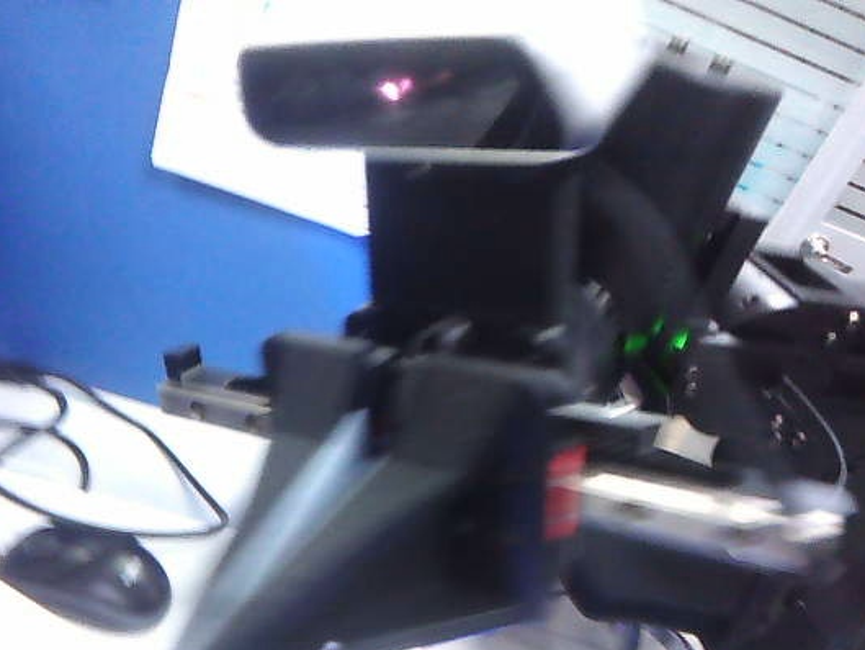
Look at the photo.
- Find the mouse. Give the pixel, then the depth in centimetres. Answer "none" if you can't see it.
- column 87, row 577, 45.4 cm
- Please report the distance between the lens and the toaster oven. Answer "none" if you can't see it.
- none
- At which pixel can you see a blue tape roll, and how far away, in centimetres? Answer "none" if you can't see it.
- none
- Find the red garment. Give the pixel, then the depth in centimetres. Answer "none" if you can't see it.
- none
